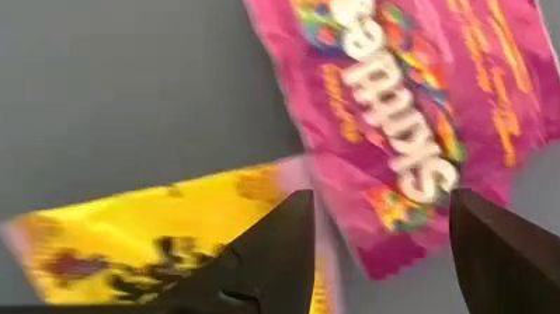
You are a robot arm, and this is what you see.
Seen from my wrist camera, is the magenta square packet at pixel (414, 87) above or below my line, and how far?
(1) 0.025m up
(2) 0.025m down
1
Does the end effector need a leftward or rightward shift to align with the yellow square packet at pixel (155, 244)?
(1) left
(2) right
1
how far is the yellow square packet at pixel (155, 244) off the gripper line vertically in the hand cam
(Unit: m)
0.008m down
Forward gap along the gripper's pointing direction between gripper tips and the magenta square packet at pixel (414, 87)? (Unit: m)
0.016m
Report the depth value at the yellow square packet at pixel (155, 244).
(1) 0.108m
(2) 0.025m
(3) 0.225m
(4) 0.052m
1
how far is the magenta square packet at pixel (414, 87) off the gripper centerline, left or right? (Unit: m)
0.008m right
